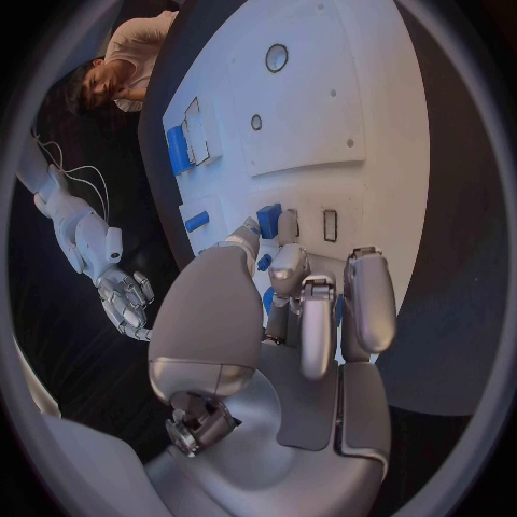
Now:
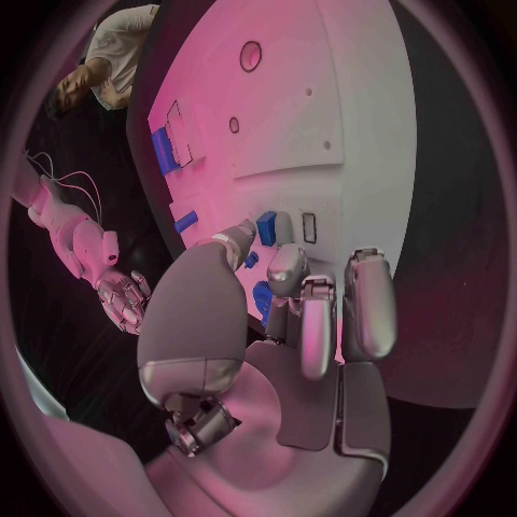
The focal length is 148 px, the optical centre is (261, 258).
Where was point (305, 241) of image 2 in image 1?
[325, 240]
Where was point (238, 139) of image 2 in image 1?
[259, 136]
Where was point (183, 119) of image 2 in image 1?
[203, 115]
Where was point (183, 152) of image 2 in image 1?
[200, 150]
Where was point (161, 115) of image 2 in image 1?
[178, 113]
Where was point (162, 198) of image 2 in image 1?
[170, 200]
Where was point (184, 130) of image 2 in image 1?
[203, 127]
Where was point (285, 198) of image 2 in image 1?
[307, 195]
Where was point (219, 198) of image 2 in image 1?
[234, 198]
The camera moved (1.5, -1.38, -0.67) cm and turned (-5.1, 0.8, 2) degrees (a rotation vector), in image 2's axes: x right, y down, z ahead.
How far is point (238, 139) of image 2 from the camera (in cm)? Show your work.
Match in image 1: (259, 136)
Lens distortion: too large to triangulate
Depth by eye ≈ 11.8 cm
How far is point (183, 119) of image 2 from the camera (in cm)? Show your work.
Match in image 1: (203, 115)
Lens distortion: too large to triangulate
Depth by eye ≈ 12.7 cm
